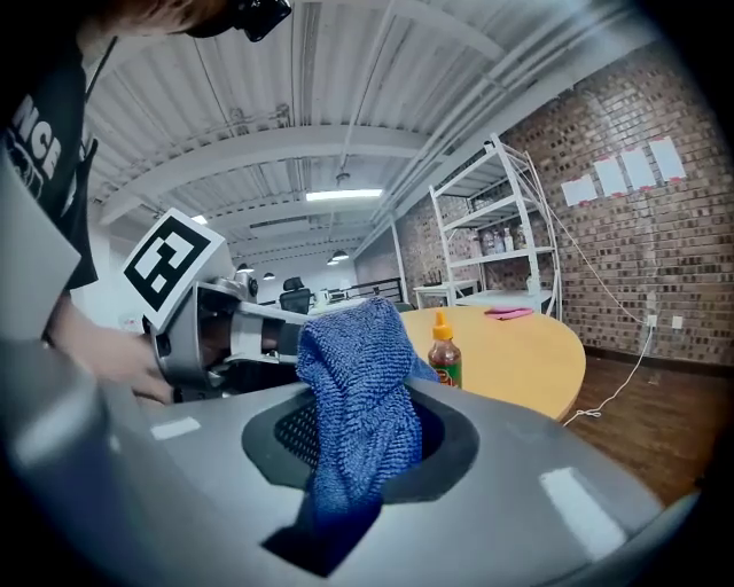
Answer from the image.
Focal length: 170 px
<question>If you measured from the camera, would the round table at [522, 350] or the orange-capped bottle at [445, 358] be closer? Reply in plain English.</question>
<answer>I'd say the orange-capped bottle.</answer>
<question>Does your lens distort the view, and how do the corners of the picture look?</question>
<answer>Yes, it's a wide fisheye view that bends straight lines, and the corners are dark.</answer>
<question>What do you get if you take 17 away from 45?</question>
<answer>You get 28.</answer>
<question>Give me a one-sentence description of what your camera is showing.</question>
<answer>A blue cloth is at the front of a grey gripper device in a workshop-like room, with a table, white shelves and a brick wall behind it and a person at the left.</answer>
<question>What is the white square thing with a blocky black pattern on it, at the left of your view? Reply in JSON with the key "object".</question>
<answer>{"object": "fiducial marker"}</answer>
